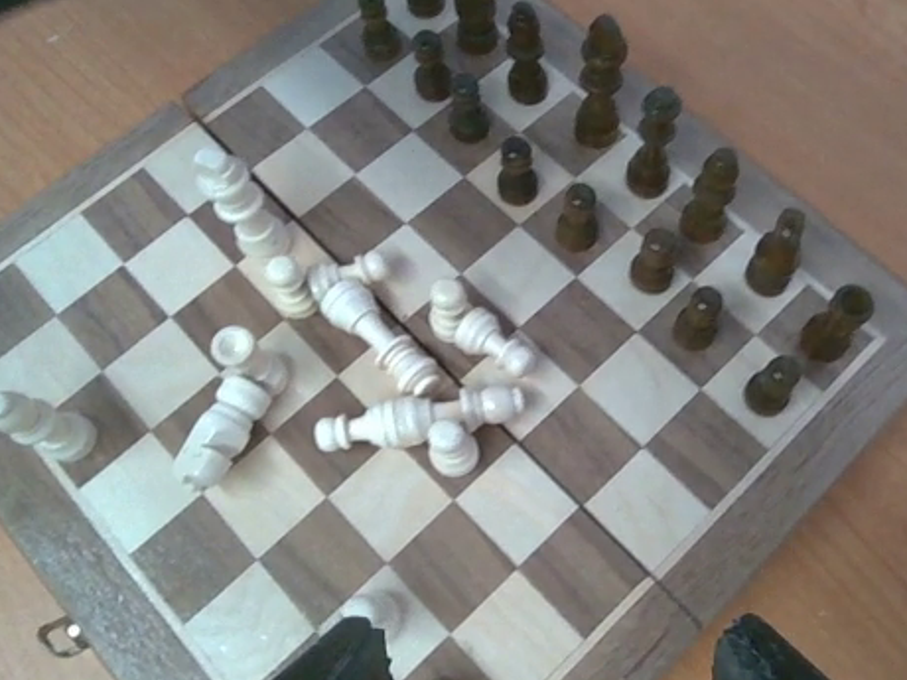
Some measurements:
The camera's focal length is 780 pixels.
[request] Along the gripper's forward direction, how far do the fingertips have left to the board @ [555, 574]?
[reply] About 12.6 centimeters.
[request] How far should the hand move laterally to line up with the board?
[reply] 0.1 centimeters to the right.
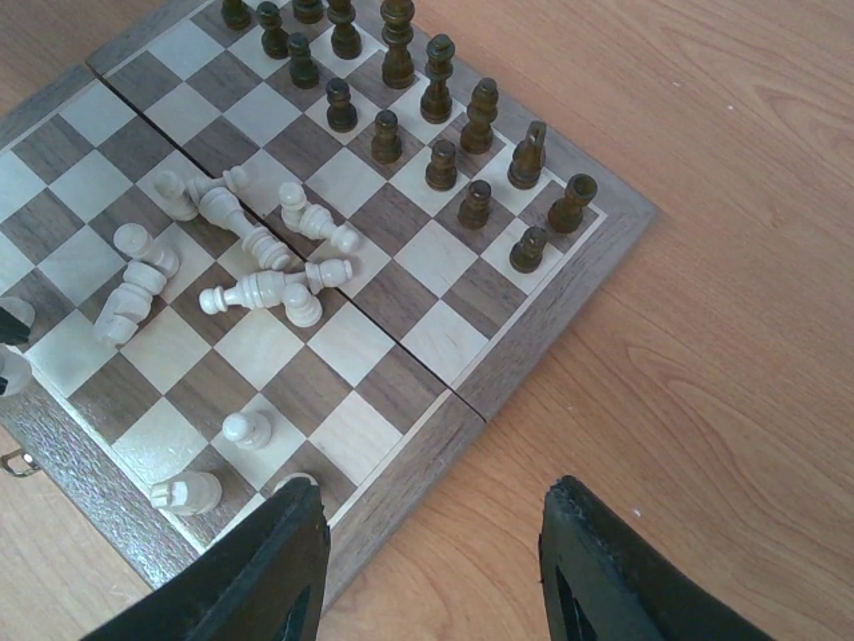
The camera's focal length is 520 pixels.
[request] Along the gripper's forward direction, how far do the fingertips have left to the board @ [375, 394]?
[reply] About 12.6 centimeters.
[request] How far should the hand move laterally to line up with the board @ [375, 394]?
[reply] 2.7 centimeters to the left.
